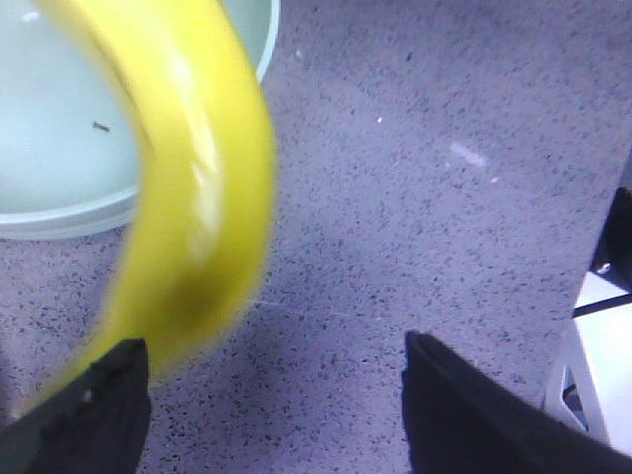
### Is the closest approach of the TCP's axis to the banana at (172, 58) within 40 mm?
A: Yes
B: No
B

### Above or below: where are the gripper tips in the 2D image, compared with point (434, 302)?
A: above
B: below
B

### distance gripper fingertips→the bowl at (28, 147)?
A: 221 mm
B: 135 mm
A

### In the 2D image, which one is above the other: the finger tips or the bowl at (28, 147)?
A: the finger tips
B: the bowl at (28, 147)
B

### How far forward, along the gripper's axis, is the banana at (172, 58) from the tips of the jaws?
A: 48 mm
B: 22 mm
A

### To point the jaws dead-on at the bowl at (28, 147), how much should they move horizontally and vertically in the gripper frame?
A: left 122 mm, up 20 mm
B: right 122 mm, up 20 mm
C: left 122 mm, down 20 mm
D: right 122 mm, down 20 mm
A

